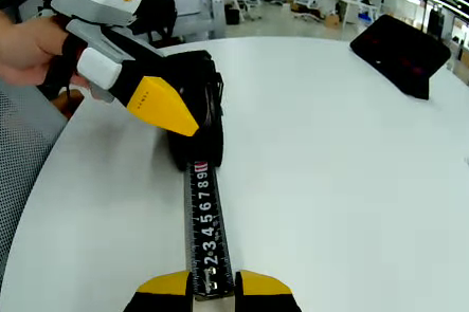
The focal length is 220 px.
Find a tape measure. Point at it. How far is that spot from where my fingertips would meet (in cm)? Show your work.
Where the fingertips would meet: pixel (222, 261), depth: about 12.5 cm
Tape measure: pixel (205, 234), depth: about 13.7 cm
Forward = object depth - fingertip depth = 13.7 - 12.5 = 1.2 cm
Right of the fingertips: about -1.0 cm
Down from the fingertips: about -1.4 cm
Total distance = sqrt(forward^2 + right^2 + down^2) = sqrt(1.2^2 + (-1.0)^2 + (-1.4)^2) = 2.1 cm
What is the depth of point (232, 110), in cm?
26.2
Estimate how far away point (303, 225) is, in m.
0.146
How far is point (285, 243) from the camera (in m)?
0.138
